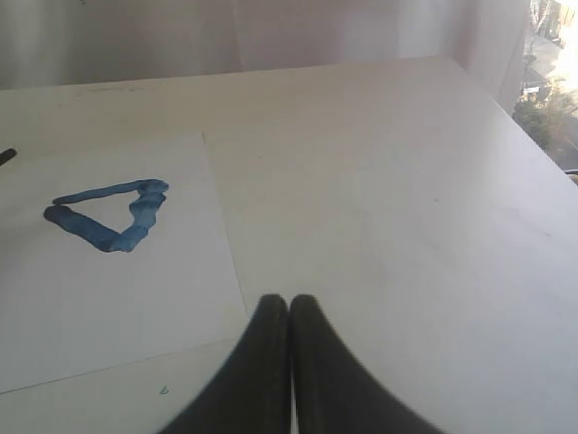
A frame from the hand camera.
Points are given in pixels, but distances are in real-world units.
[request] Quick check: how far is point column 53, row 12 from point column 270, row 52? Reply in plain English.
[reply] distance from point column 53, row 12 to point column 270, row 52 is roughly 32.6 cm
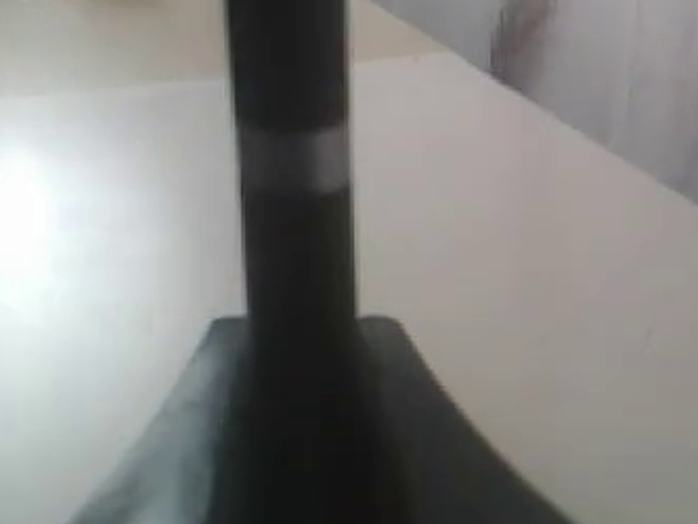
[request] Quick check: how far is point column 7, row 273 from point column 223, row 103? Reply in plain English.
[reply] distance from point column 7, row 273 to point column 223, row 103 is roughly 36.4 cm
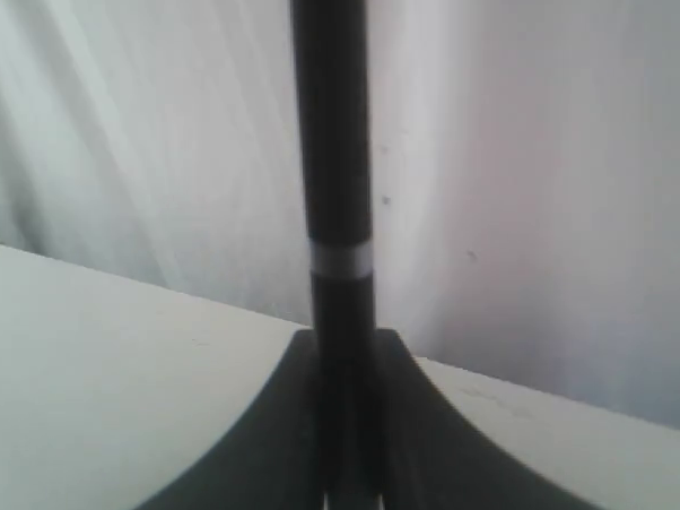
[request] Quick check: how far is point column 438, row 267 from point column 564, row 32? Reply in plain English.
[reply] distance from point column 438, row 267 to point column 564, row 32 is roughly 29.5 cm
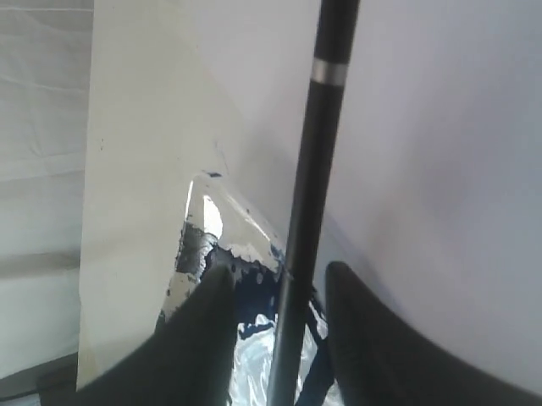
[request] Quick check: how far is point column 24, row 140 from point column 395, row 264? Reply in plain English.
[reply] distance from point column 24, row 140 to point column 395, row 264 is roughly 78.5 cm
